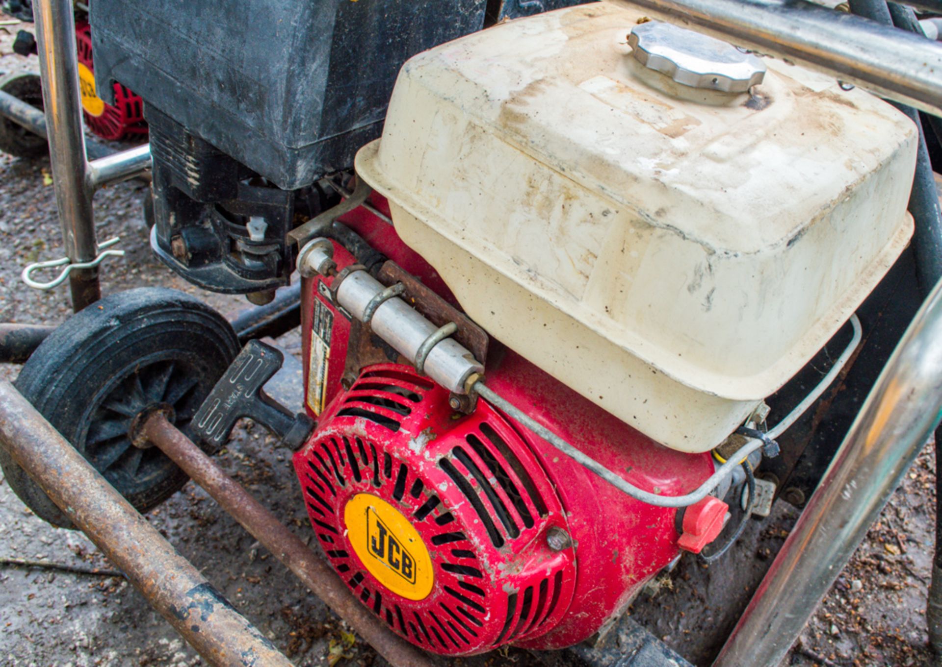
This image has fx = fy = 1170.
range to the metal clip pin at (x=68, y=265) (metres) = 1.045
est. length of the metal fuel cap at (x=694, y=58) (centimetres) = 8.9
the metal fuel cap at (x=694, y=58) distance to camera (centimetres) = 74.3
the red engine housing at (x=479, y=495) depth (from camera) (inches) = 30.5
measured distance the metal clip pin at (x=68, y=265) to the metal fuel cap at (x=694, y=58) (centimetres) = 59.8
